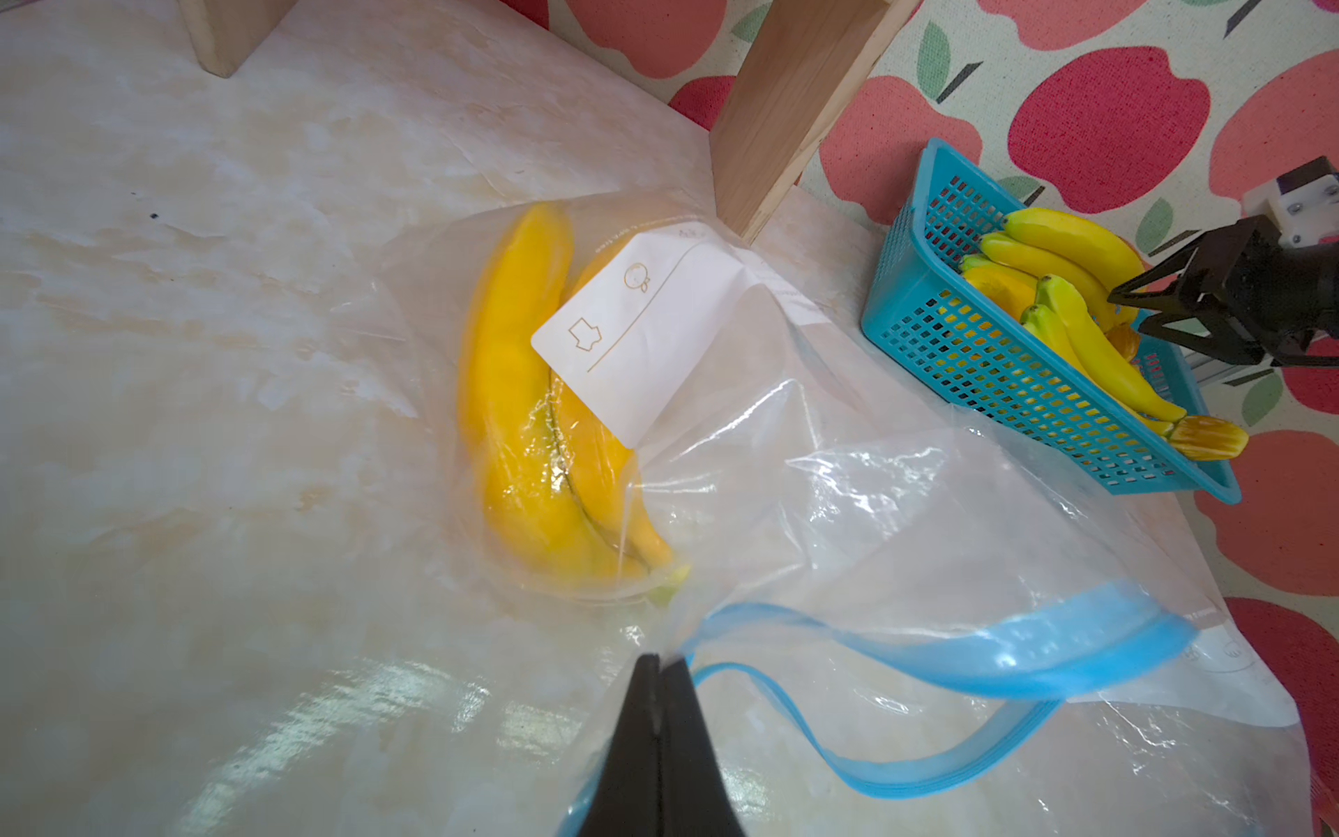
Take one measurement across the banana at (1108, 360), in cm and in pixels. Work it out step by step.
Actual size ≈ 15.5 cm
Endpoints: (1038, 283), (1162, 420)
Apparent size = √((1162 - 1038)² + (420 - 283)²) = 185 px
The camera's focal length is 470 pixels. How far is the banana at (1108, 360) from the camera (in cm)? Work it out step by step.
Distance from the camera = focal length × actual size / apparent size = 470 × 15.5 / 185 = 39.4 cm
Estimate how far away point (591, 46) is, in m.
0.53
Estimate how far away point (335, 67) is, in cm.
34.9
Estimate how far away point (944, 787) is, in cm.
26.6
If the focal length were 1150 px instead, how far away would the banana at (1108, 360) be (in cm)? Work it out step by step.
Distance from the camera = focal length × actual size / apparent size = 1150 × 15.5 / 185 = 96.4 cm
